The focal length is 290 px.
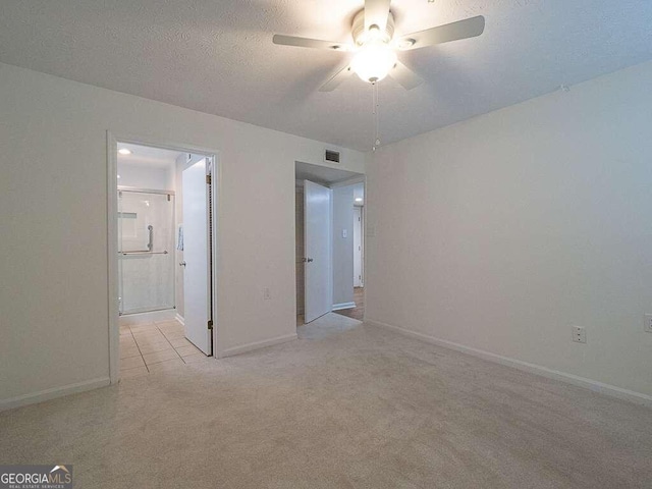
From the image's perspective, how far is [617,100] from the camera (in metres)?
2.03

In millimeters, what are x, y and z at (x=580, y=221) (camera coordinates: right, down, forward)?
(1953, -176, 2201)

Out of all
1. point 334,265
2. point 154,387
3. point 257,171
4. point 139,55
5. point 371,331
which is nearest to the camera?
point 139,55

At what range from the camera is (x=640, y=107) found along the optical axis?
196 centimetres

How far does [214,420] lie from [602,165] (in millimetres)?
3219

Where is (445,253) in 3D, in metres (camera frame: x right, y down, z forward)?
(1.27, 0.09, 3.05)

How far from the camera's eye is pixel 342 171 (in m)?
3.86

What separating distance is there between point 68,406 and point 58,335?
1.62ft

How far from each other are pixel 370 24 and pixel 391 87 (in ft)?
2.97

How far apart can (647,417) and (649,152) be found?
172 centimetres

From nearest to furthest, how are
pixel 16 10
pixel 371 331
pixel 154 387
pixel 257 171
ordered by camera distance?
pixel 16 10, pixel 154 387, pixel 257 171, pixel 371 331

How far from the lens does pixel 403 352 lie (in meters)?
2.89

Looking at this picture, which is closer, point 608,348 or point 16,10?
point 16,10

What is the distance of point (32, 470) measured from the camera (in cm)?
141

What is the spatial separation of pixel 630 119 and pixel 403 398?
2513mm

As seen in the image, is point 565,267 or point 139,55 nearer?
point 139,55

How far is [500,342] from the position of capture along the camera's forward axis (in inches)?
103

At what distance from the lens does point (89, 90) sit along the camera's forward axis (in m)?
2.17

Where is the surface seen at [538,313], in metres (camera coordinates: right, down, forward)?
(1.78, 0.58, 2.41)

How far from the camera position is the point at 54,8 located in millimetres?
1457

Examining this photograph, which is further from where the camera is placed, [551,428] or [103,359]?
[103,359]

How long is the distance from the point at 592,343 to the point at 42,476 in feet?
11.4

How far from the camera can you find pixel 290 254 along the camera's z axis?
10.8ft
